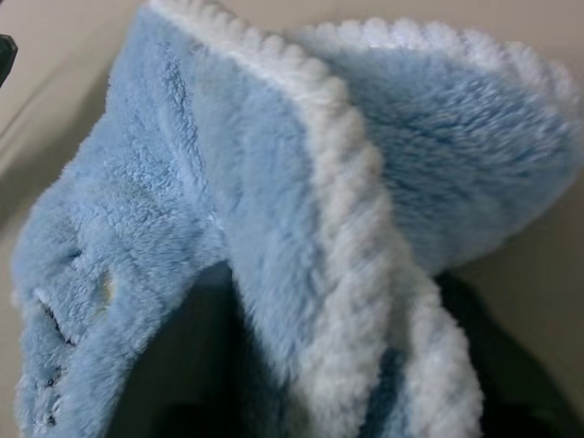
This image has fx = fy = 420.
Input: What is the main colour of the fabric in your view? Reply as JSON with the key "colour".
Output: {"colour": "light blue"}
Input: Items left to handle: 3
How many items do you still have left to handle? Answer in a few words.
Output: 3 items
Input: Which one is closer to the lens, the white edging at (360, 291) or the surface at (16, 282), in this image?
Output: Closer: the white edging at (360, 291)
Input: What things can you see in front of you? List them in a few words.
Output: fluffy cloth, dark gripper fingers, pale surface
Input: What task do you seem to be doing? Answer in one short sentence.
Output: I seem to be gripping or handling a piece of soft cloth.
